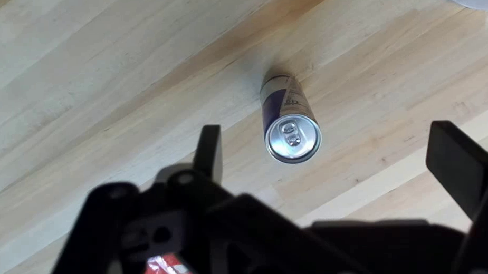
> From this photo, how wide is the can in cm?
4.7cm
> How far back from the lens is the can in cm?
34.8cm
